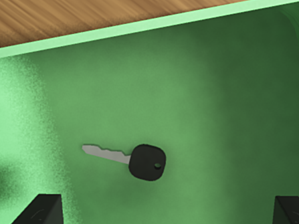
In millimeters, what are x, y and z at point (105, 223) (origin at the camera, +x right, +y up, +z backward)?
(-26, -67, -210)

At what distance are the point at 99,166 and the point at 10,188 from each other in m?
0.056

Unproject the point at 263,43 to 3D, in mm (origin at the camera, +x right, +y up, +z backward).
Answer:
(59, 35, -172)

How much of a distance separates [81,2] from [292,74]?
4.60 inches

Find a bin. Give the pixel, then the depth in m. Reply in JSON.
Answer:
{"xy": [189, 102], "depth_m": 0.184}

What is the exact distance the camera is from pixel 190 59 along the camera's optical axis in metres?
0.178

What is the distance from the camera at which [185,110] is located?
0.186 m

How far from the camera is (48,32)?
184 millimetres

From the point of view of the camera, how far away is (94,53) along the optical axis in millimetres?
182

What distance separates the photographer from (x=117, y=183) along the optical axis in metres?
0.201

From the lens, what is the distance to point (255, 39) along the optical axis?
17.2cm

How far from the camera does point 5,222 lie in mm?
216

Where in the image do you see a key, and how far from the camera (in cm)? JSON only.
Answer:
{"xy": [135, 160], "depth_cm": 19.2}

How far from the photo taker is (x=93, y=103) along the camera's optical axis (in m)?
0.189

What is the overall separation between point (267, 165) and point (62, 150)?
0.117 metres

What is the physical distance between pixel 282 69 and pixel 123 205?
0.119 metres
